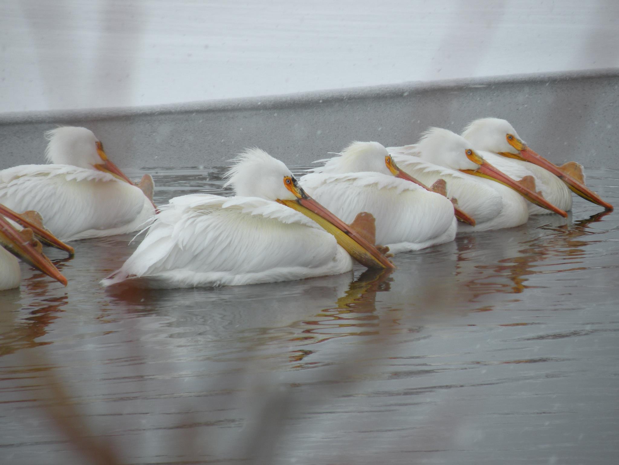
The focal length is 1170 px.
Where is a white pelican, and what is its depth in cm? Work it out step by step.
Pixel: (245, 235)
Endpoints: (101, 282), (354, 230)
Span in pixels = sqrt((354 - 101)**2 + (282 - 230)**2) = 258 px
Physical span ~ 63.0 cm
Depth = focal length * physical span / span in pixels = 1170 * 63.0 / 258 = 285.7 cm
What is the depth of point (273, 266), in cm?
291.6
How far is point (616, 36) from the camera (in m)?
1.313
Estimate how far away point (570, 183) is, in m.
3.939
